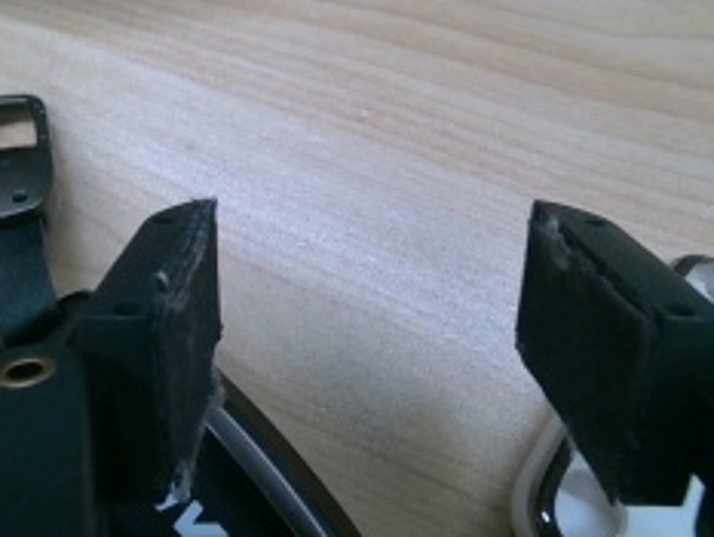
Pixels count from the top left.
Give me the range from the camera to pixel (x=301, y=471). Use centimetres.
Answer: Pixel (x=301, y=471) appears at a camera distance of 11.3 cm.
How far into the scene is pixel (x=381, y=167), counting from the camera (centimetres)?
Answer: Pixel (x=381, y=167) sits 15.3 cm from the camera.
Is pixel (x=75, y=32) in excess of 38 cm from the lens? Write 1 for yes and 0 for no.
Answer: 0
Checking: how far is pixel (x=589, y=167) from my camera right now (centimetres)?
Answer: In camera coordinates, pixel (x=589, y=167) has a depth of 15.6 cm.
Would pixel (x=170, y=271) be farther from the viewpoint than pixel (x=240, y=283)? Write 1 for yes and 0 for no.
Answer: 0
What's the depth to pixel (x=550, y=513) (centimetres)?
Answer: The distance from the camera to pixel (x=550, y=513) comes out to 11.2 cm.
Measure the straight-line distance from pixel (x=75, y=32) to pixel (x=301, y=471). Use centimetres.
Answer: The Euclidean distance from pixel (x=75, y=32) to pixel (x=301, y=471) measures 12.3 cm.
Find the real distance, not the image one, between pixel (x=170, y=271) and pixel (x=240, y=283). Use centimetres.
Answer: The direct distance between pixel (x=170, y=271) and pixel (x=240, y=283) works out to 6.1 cm.
